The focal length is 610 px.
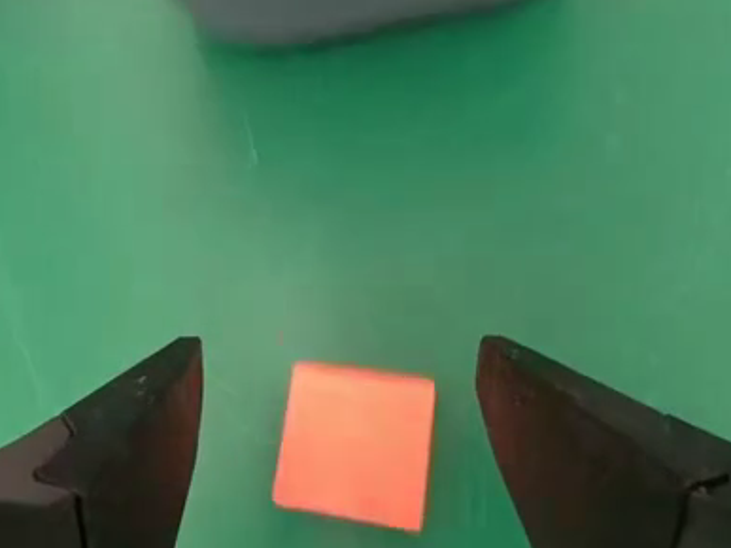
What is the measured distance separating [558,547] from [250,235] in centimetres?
10.0

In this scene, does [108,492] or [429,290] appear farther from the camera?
[429,290]

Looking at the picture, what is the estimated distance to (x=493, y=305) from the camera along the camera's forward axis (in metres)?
0.147

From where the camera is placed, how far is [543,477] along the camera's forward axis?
3.60 inches

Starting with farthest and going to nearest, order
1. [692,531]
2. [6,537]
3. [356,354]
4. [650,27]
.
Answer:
[650,27]
[356,354]
[692,531]
[6,537]

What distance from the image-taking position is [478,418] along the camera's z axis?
0.456 feet

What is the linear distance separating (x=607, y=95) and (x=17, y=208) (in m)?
0.161

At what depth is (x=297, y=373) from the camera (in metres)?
0.127

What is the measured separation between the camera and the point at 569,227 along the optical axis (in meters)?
0.151

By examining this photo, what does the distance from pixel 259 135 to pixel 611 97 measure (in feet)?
0.297

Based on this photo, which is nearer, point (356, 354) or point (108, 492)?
point (108, 492)

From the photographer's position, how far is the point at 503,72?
0.544ft

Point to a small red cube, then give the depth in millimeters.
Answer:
(354, 445), 122 millimeters

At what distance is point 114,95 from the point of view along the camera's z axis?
17.2cm

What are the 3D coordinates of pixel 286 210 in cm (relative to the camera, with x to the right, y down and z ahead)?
(-2.1, -1.6, 15.7)

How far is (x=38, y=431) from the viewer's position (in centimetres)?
6.6

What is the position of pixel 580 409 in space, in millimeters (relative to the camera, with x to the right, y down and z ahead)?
(27, 17, 82)
